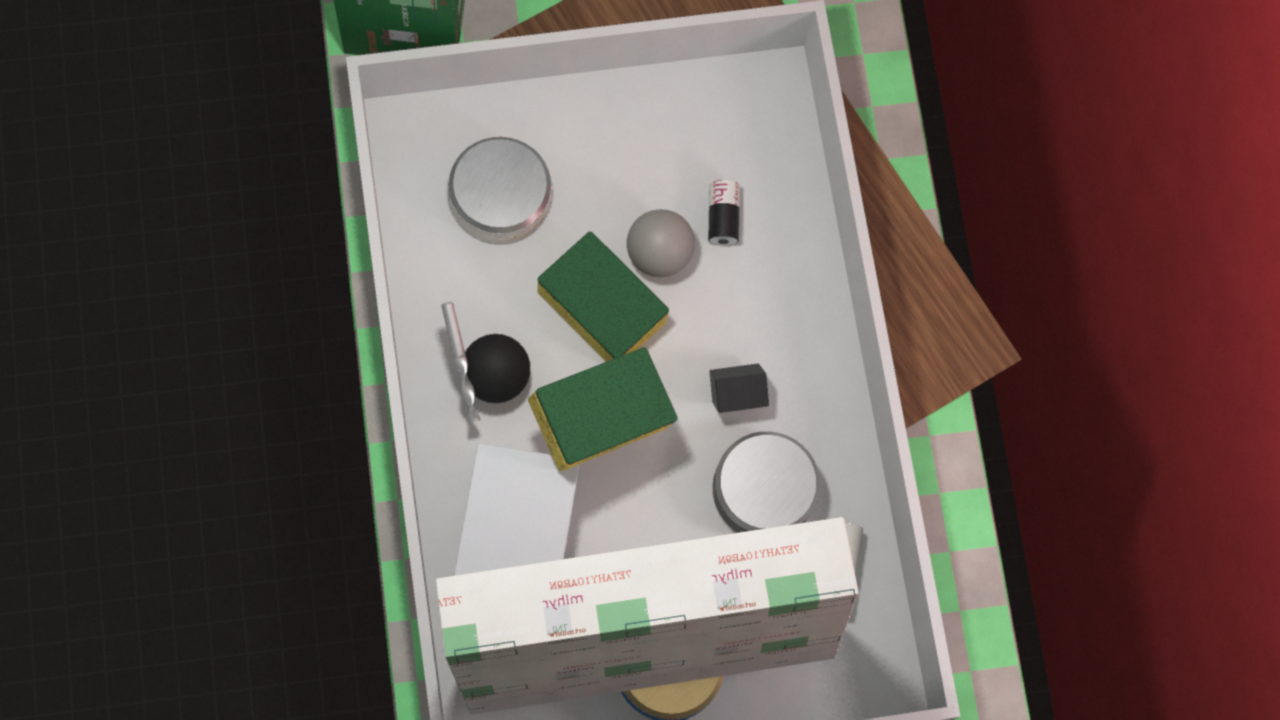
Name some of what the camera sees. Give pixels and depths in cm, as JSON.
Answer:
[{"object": "box", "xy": [648, 615], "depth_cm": 142.3}]

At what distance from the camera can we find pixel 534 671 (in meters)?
1.498

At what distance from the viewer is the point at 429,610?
5.405 feet

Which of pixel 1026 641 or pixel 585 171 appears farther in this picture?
pixel 1026 641

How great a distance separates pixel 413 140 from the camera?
5.790 feet

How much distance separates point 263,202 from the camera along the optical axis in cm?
266.2

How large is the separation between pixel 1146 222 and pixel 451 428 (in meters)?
0.741

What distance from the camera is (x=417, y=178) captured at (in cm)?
175.6

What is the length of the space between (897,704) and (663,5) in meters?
0.630

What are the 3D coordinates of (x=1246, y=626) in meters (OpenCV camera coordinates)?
(0.546, 0.240, 1.874)

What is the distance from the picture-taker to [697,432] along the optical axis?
5.620 ft

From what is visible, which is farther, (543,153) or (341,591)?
(341,591)

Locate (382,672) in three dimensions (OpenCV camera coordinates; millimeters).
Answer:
(-311, 378, 2516)

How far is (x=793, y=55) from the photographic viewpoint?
1.805 meters

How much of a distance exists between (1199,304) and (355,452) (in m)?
1.116

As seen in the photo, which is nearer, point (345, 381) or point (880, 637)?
point (880, 637)

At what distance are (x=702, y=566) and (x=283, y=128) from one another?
1423 mm

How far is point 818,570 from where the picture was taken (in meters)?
1.433
